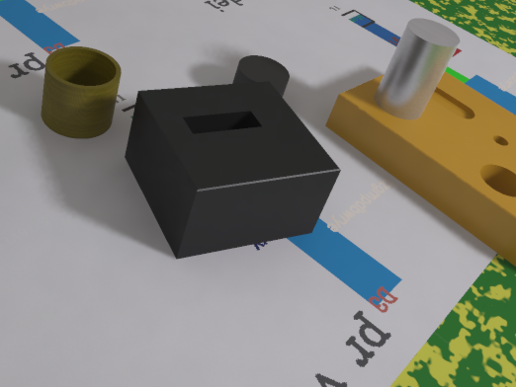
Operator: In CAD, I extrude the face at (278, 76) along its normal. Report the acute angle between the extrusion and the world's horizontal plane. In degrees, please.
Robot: 90
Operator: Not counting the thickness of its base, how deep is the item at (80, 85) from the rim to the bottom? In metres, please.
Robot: 0.021
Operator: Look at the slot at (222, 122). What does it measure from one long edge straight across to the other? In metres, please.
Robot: 0.011
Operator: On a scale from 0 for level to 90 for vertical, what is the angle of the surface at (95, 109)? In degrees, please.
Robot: 89
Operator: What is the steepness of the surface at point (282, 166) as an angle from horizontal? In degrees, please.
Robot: 0
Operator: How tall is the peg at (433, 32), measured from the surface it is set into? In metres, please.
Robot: 0.044
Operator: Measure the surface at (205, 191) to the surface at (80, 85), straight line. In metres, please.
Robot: 0.083
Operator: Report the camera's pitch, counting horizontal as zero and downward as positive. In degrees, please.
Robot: 40
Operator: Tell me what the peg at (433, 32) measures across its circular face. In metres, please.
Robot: 0.026
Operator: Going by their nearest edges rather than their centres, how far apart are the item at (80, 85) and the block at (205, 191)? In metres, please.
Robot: 0.017
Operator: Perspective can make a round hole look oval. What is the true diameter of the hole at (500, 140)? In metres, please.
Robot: 0.008
